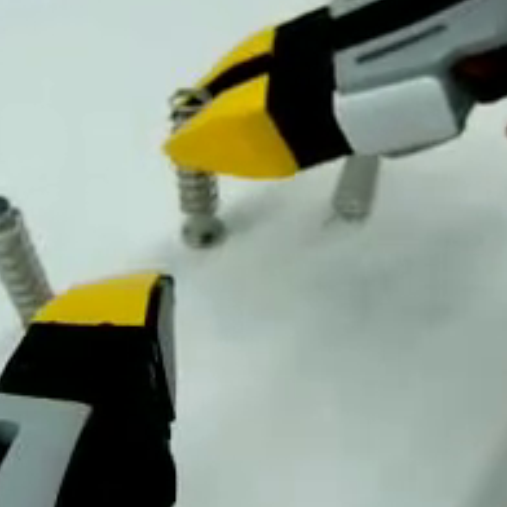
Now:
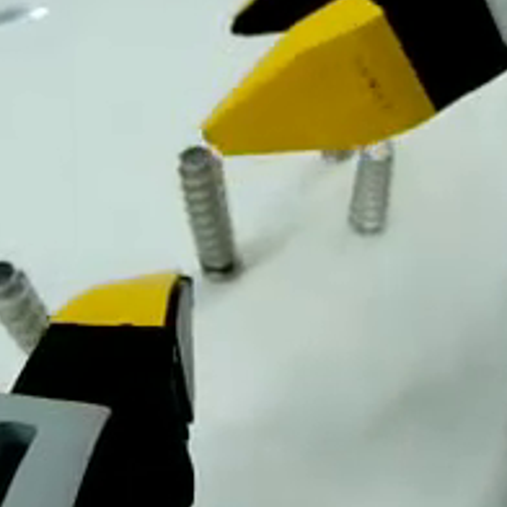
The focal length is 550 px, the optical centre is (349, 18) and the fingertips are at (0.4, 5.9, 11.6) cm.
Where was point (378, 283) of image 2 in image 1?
[359, 266]
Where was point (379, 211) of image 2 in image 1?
[364, 200]
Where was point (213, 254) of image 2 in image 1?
[198, 224]
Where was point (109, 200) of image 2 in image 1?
[102, 163]
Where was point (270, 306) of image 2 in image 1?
[255, 280]
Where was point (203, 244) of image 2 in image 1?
[189, 215]
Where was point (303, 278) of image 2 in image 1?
[289, 256]
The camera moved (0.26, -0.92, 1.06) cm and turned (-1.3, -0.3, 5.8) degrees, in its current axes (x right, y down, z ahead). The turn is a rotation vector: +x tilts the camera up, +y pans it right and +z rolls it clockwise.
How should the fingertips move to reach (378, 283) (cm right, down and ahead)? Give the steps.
Match in image 1: (359, 266)
Lens distortion: too large to triangulate
Estimated depth ≈ 19.1 cm
Right of the camera ≈ 1.1 cm
Down from the camera ≈ 10.0 cm
From the fingertips = (right, down, depth) − fingertips = (1.1, 10.0, 19.1) − (0.4, 5.9, 11.6) = (0.7, 4.1, 7.5) cm
If I closed now, would that point be between the fingertips? no
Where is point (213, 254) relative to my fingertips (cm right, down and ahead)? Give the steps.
Match in image 1: (198, 224)
Lens distortion: too large to triangulate
Estimated depth ≈ 19.1 cm
Right of the camera ≈ -5.2 cm
Down from the camera ≈ 9.0 cm
From the fingertips = (right, down, depth) − fingertips = (-5.2, 9.0, 19.1) − (0.4, 5.9, 11.6) = (-5.6, 3.1, 7.5) cm
If I closed now, would that point be between the fingertips? no
